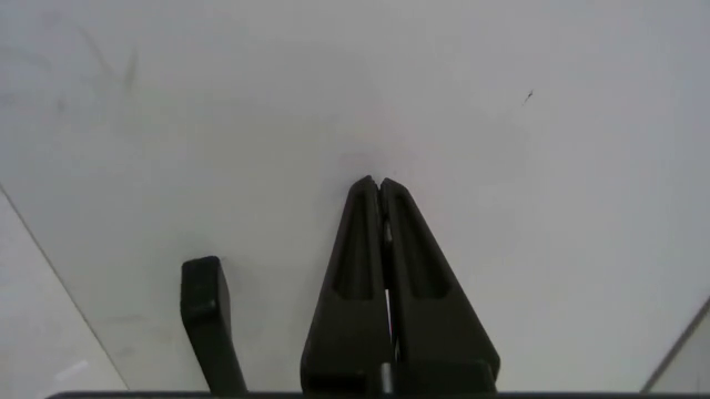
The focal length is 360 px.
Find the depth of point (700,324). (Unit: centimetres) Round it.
30
